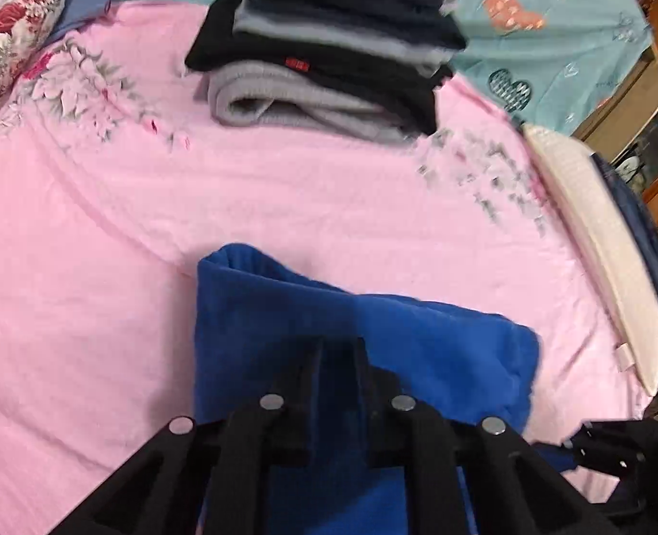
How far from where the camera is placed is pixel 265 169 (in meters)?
0.235

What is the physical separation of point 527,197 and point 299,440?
54.2cm

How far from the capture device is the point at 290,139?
261mm

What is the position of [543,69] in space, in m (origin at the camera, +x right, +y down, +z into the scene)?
(0.532, -0.498, 0.462)

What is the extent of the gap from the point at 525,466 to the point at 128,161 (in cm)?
28.9

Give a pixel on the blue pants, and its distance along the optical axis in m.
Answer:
[431, 341], 0.133 m

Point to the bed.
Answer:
[318,190]

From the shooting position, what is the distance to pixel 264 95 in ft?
0.699

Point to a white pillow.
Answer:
(594, 235)

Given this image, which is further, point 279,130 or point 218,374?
point 279,130

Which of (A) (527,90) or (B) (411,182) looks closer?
(B) (411,182)

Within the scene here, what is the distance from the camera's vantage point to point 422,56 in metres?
0.229

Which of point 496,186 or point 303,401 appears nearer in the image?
point 303,401

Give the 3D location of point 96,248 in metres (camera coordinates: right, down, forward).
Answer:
(-0.158, -0.014, 0.155)

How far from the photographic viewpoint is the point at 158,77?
0.771ft

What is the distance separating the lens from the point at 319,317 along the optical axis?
0.438 ft

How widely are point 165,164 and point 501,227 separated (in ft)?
1.270

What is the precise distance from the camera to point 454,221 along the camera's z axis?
30.2cm

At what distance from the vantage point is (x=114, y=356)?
0.133 metres

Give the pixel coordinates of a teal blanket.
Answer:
[551,38]

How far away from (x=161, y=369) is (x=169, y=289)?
5.0cm
